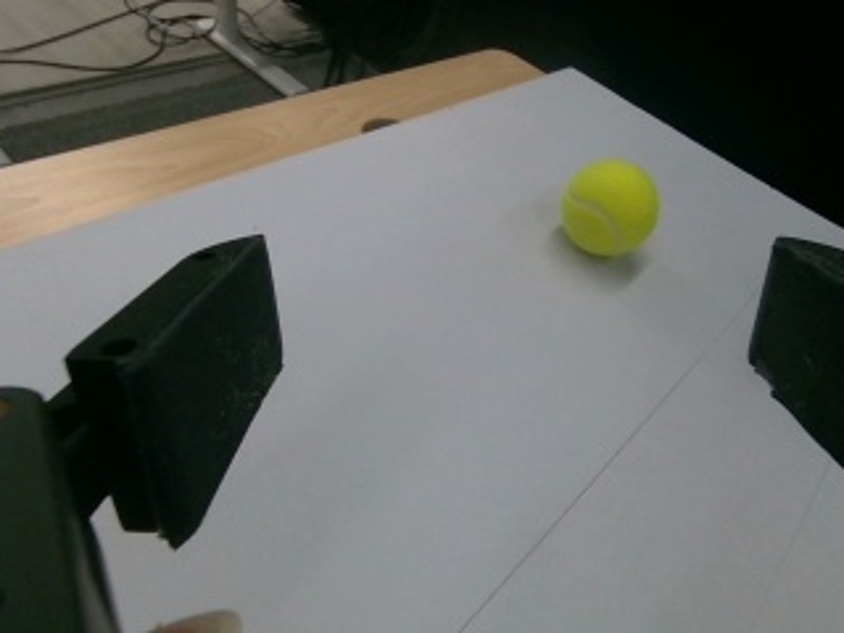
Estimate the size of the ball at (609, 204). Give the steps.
Real size ≈ 6.5 cm
Edges: (609, 159), (609, 257)
Apparent size = 257 − 159 = 98 px
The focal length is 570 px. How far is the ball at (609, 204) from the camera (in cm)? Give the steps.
Depth = focal length × real size ÷ apparent size = 570 × 6.5 ÷ 98 = 37.8 cm
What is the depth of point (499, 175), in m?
0.457
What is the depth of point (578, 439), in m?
0.302
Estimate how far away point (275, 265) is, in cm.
33.8
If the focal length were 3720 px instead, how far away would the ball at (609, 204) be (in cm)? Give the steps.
Depth = focal length × real size ÷ apparent size = 3720 × 6.5 ÷ 98 = 246.7 cm
